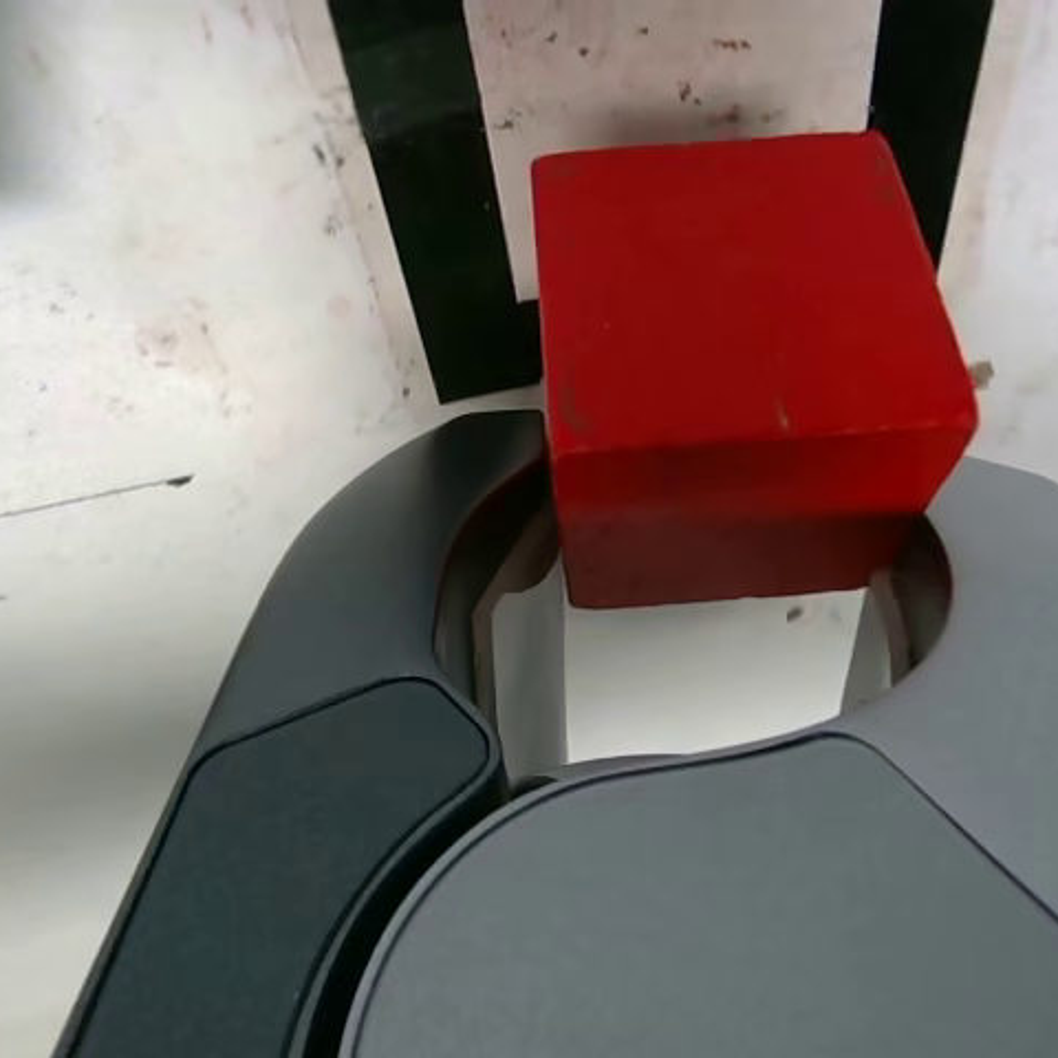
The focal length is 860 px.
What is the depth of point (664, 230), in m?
0.09
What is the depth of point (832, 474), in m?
0.08
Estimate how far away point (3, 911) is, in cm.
27.5
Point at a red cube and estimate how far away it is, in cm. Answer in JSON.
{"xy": [757, 386], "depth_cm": 8.1}
